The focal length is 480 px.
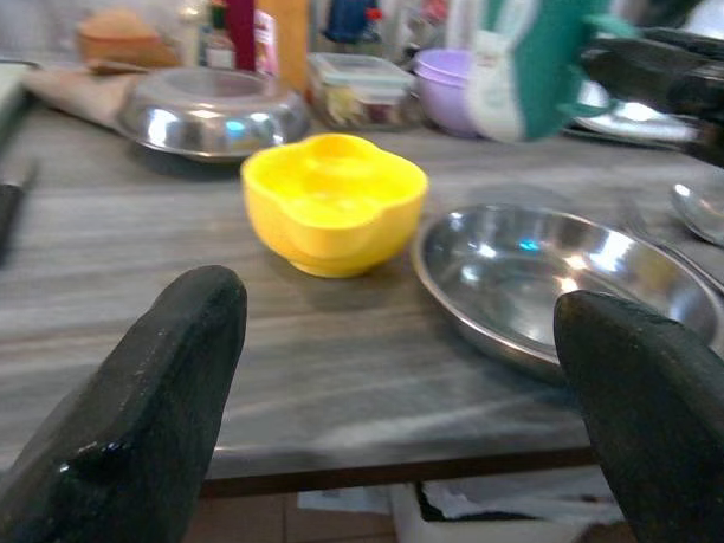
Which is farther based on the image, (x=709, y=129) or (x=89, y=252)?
(x=89, y=252)

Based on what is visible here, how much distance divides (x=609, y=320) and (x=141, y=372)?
75 millimetres

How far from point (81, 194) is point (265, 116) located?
0.157m

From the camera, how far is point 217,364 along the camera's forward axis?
84 millimetres

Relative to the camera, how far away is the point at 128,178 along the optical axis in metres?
0.397

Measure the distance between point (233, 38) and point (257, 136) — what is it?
0.236 meters

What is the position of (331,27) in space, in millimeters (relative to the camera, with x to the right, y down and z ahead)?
(-44, -355, 702)

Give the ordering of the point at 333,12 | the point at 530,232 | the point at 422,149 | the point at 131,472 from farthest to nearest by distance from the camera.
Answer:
the point at 333,12 → the point at 422,149 → the point at 530,232 → the point at 131,472

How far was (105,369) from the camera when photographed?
65mm

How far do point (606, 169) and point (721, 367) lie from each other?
0.506 metres

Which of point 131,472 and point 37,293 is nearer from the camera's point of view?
point 131,472

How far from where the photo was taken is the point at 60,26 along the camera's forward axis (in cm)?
60.0

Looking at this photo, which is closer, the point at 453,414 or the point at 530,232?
the point at 453,414

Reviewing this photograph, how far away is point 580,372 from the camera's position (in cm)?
9.2

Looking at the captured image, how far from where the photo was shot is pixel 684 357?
6.8 cm

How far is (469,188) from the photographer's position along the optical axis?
437 mm

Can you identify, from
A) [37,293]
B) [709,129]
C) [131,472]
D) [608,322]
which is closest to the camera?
[131,472]

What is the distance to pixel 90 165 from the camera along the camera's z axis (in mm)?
412

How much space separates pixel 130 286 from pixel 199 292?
0.695 feet

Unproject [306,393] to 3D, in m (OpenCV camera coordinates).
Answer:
(-0.024, 0.054, 0.217)

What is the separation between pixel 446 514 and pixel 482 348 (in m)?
0.565

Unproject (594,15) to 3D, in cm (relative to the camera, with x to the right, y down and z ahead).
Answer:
(12.6, -13.8, 25.9)

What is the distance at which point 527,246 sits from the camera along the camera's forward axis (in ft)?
1.037
